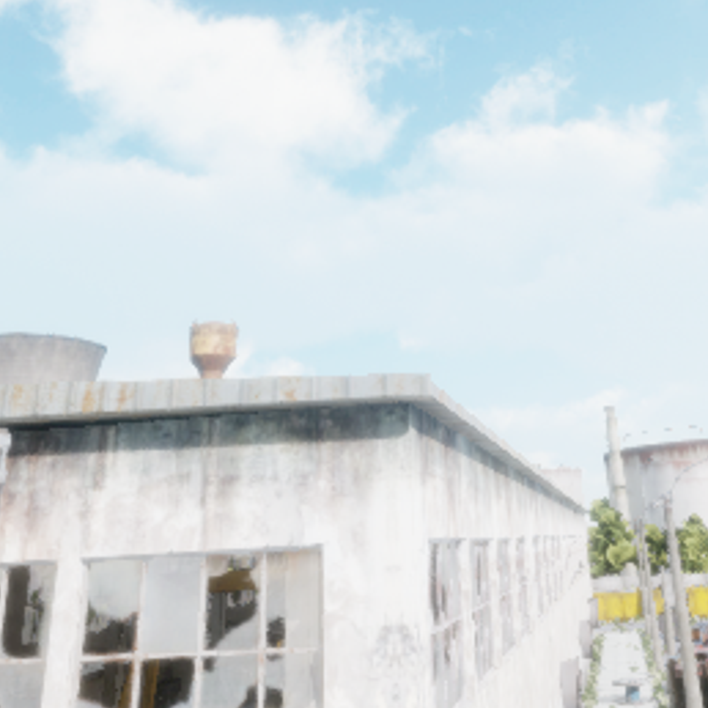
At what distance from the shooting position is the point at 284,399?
13416 millimetres

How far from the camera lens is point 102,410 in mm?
14191

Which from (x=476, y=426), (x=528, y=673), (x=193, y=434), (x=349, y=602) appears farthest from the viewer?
(x=528, y=673)

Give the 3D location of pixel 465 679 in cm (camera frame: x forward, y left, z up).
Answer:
(1724, -214, -561)

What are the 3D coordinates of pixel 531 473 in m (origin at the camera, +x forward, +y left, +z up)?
(29.60, -5.93, -3.69)

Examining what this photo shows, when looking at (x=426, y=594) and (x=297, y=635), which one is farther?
(x=297, y=635)

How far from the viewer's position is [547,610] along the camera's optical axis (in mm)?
34151

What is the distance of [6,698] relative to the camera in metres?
30.9

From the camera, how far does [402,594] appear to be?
42.9 feet

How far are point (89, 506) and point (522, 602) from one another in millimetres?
16920

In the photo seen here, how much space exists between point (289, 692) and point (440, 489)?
4964mm

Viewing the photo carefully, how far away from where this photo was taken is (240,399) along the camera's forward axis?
44.6ft

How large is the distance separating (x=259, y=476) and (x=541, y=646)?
19.7 metres

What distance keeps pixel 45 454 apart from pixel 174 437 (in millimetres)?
2129

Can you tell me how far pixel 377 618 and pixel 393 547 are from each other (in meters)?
0.92

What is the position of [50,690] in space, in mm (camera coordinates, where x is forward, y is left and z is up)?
(14269, 4097, -4480)

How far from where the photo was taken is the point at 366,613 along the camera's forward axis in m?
13.2

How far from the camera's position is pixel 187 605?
63.0 m

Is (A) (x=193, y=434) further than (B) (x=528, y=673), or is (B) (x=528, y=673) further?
(B) (x=528, y=673)

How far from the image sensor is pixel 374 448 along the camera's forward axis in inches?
533

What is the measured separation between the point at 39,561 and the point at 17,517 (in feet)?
2.43

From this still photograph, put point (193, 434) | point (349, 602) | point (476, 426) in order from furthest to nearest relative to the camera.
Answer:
point (476, 426)
point (193, 434)
point (349, 602)

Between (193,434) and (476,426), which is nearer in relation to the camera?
(193,434)
